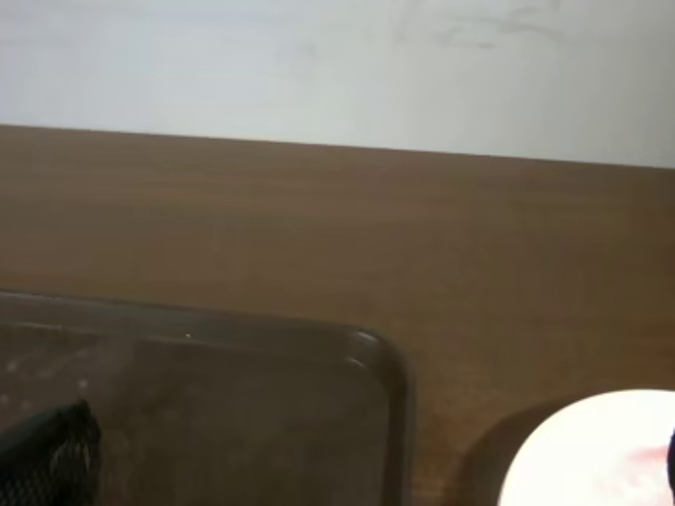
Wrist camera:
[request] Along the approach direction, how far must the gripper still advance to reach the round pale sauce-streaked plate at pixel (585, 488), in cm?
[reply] ~12.8 centimetres
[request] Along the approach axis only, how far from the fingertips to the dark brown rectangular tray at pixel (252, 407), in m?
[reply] ~0.172 metres
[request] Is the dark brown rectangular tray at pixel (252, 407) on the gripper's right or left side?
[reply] left
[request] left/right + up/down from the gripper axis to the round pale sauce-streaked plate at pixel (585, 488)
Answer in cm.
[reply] right 9.4 centimetres, then down 16.1 centimetres
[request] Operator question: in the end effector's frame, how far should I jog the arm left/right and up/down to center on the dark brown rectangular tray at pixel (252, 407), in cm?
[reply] left 6.9 centimetres, then down 15.3 centimetres
